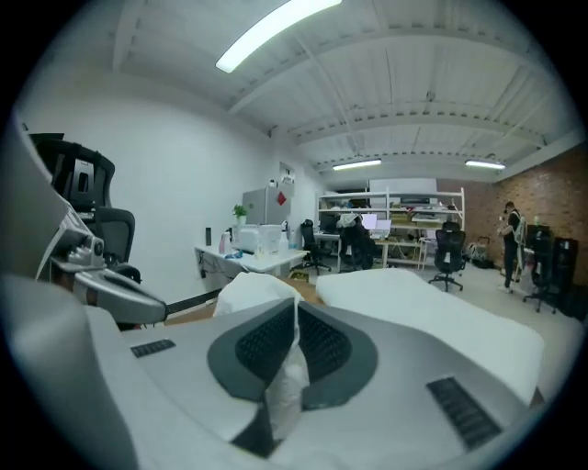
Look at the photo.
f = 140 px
Roughly how far is the spot at pixel (416, 228) from the spot at pixel (187, 283) in the actual scene?
approx. 4.35m
What is the distance between the spot at pixel (342, 256) and the spot at pixel (213, 115), measured point to point?
approx. 3.02m
depth from camera for the spot at pixel (187, 283)
approx. 1.37m
Please tell me the depth of the spot at pixel (416, 228) as seen from the camera.
approx. 2.57m
Distance from camera to the spot at pixel (342, 256): does it exceed 3m? (Y/N)
N
For this image, determine the depth of the spot at pixel (186, 281).
approx. 1.36m
